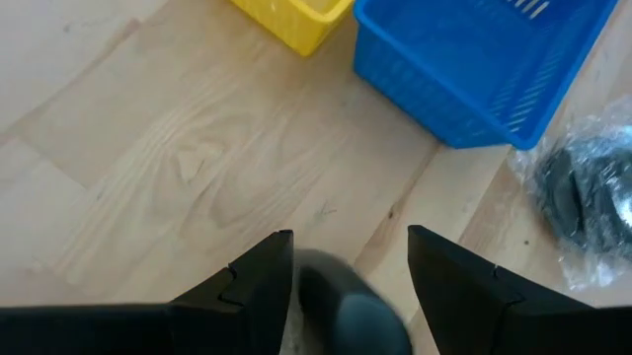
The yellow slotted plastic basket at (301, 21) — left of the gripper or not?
yes

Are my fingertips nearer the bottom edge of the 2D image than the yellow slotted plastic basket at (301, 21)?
yes

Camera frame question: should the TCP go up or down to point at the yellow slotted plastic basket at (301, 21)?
up

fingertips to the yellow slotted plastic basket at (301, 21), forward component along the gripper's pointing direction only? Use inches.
3.3 inches

